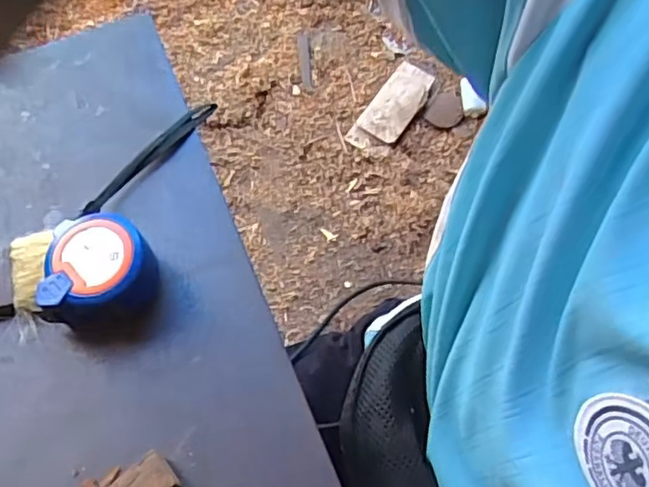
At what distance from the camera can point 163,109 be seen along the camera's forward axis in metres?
0.465

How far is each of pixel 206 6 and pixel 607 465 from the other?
4.692 ft

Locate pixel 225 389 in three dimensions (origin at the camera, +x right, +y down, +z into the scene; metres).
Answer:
(-0.059, 0.087, 0.372)

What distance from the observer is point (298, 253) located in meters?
1.195

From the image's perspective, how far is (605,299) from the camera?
230 mm

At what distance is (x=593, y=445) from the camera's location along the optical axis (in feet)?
0.813

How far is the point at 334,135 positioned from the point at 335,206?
0.544ft

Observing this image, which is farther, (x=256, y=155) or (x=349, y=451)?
(x=256, y=155)

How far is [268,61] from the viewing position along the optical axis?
1.386m

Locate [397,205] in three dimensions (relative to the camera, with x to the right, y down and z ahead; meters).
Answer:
(0.149, -0.077, 1.263)

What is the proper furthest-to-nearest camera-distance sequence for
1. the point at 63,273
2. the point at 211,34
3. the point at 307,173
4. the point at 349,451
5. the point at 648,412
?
the point at 211,34, the point at 307,173, the point at 349,451, the point at 63,273, the point at 648,412

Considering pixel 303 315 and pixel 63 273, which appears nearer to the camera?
pixel 63 273

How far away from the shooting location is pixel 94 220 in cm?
37.4

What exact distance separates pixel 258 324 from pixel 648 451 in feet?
0.758

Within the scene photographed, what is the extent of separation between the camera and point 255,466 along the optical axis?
352 mm

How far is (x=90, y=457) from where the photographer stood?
35.6 centimetres

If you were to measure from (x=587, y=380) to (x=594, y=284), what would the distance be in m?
0.044

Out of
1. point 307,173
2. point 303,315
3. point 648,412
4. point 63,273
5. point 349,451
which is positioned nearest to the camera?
point 648,412

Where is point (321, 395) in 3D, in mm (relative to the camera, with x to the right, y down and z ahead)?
(-2, 129, 526)

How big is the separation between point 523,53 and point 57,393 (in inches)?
12.51

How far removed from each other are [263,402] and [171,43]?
118.8 cm

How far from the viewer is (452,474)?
39.7 centimetres

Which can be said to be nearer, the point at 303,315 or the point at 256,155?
the point at 303,315
